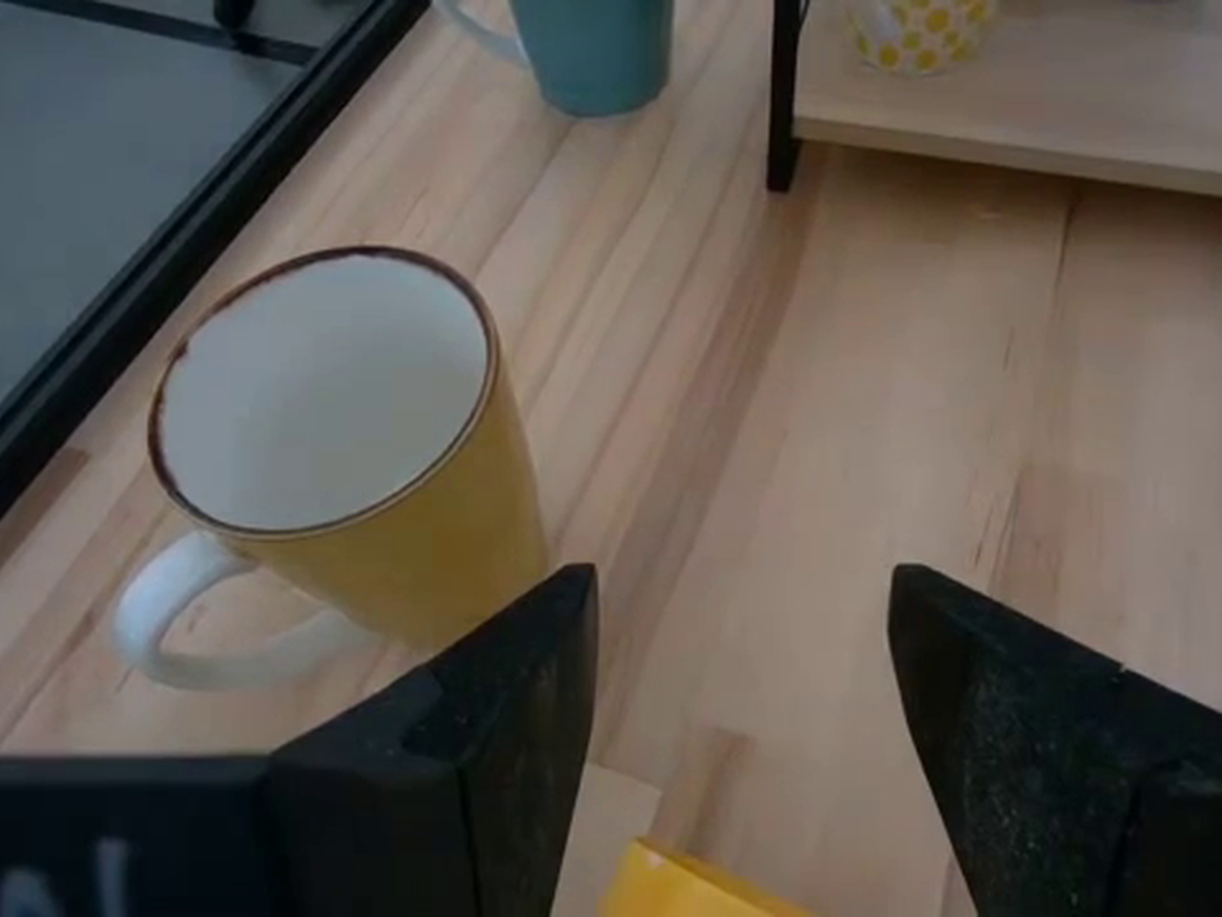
**How wide is the upright yellow mug where the fingers would close on it, in mm?**
~89 mm.

**the depth at the upright yellow mug, in mm?**
~212 mm.

